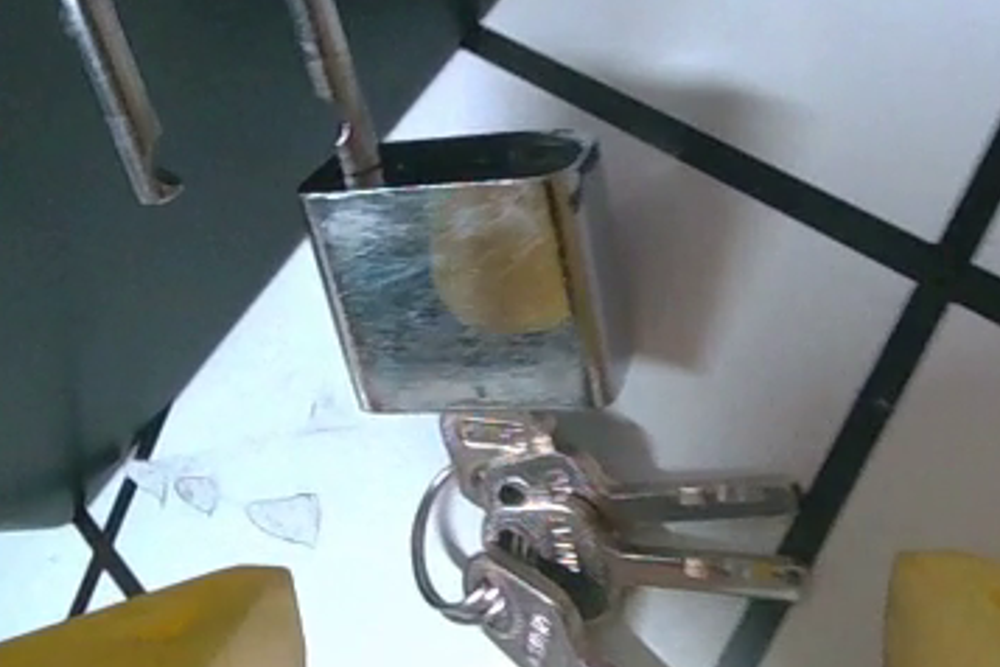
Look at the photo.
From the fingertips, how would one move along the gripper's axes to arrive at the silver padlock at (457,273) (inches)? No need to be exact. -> 0 to the left, then 1 up, then 1 forward
